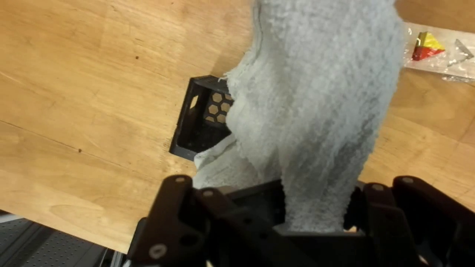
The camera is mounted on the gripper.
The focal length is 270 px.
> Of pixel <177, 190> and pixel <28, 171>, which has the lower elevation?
Pixel <28, 171>.
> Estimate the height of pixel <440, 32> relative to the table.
2.0 cm.
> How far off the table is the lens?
39.3 cm.
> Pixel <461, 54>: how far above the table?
1.6 cm.
